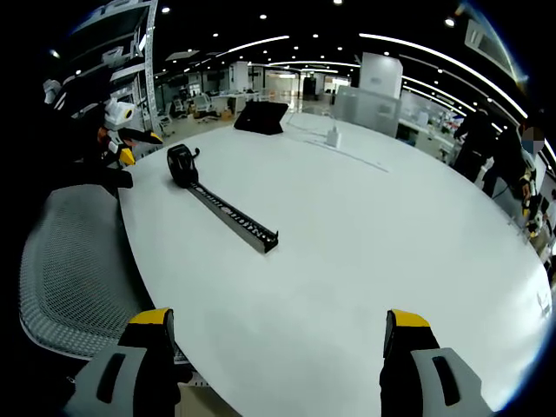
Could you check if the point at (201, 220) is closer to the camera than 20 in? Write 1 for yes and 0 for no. 1
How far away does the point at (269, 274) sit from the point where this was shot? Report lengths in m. 0.213 m
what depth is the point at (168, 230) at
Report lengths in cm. 26.0 cm
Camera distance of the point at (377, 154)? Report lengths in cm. 53.6 cm
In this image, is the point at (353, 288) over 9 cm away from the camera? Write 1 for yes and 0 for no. 1
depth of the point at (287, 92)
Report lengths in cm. 450.3 cm
